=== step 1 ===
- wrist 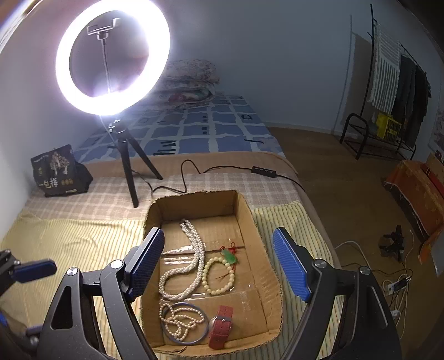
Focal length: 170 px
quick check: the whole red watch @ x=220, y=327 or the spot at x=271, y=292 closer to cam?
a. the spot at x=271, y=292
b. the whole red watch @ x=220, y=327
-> b
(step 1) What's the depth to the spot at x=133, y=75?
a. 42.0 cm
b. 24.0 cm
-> b
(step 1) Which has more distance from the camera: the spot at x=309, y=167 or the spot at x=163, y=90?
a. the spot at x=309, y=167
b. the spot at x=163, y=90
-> a
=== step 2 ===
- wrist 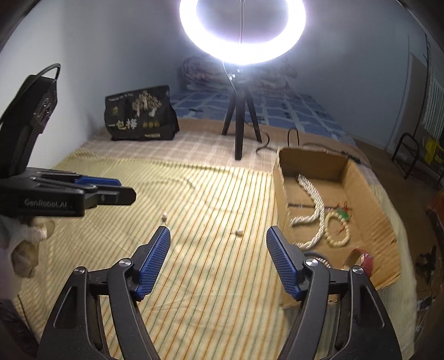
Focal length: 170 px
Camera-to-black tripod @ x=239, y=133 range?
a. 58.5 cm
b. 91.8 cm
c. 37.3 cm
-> c
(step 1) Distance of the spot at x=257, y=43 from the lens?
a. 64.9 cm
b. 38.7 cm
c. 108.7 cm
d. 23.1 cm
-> c
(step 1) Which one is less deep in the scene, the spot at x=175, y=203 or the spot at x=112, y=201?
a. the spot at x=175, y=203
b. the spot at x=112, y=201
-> a
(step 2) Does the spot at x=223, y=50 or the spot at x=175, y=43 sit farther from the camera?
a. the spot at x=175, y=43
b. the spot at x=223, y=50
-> a
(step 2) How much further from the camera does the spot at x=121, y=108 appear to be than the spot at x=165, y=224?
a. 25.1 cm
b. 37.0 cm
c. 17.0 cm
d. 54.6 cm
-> c
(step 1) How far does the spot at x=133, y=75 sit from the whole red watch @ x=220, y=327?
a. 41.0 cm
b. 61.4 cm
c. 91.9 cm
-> a
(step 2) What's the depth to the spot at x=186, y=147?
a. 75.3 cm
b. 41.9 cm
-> b
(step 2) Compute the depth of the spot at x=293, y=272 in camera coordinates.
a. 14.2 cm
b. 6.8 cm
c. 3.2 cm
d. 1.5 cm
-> b
